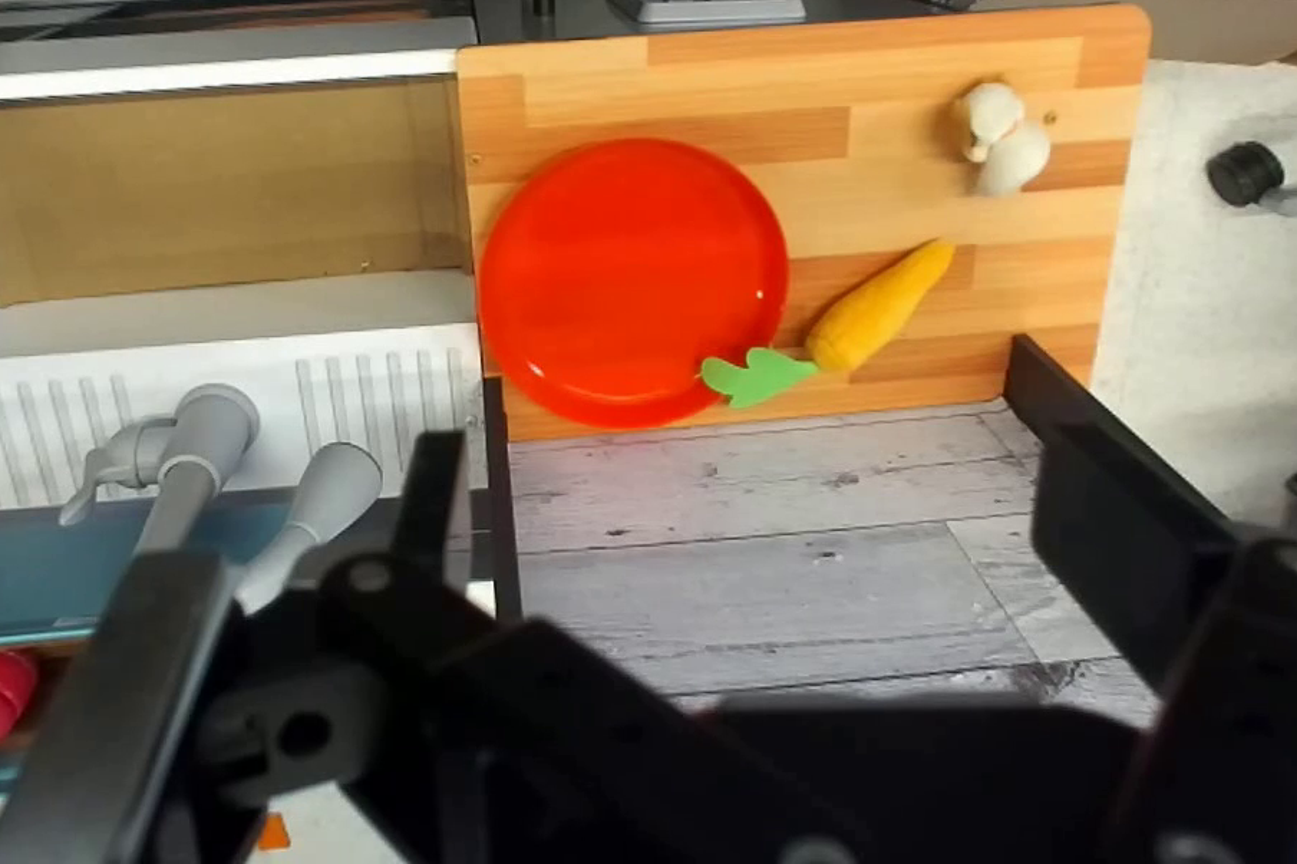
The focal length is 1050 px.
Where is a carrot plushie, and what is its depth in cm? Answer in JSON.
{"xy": [883, 306], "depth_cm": 64.1}
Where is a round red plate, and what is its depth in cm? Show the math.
Pixel: (629, 284)
Opposite edges: (477, 293), (789, 275)
Span in the image = √((789 − 477)² + (293 − 275)²) = 313 px
Physical span ≈ 18.8 cm
Distance from the camera = focal length × physical span ÷ span in the image = 1050 × 18.8 ÷ 313 = 63.1 cm
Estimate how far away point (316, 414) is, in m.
0.669
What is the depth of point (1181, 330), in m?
1.326
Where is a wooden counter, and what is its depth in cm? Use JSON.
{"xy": [722, 73], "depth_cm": 59.2}
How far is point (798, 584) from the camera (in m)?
0.563
